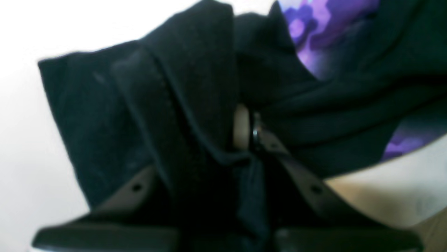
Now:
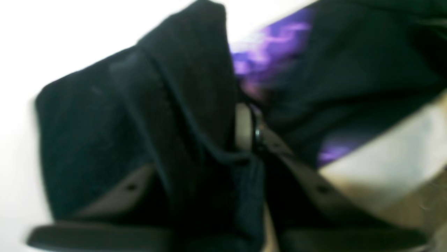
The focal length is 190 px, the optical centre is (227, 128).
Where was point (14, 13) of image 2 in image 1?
out of view
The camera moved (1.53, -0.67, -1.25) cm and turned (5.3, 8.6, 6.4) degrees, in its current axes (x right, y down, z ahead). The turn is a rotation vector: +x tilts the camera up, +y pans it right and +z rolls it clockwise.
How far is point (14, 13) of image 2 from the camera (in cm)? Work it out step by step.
Match in image 1: out of view, so can't triangulate
Depth ~ 14.2 cm
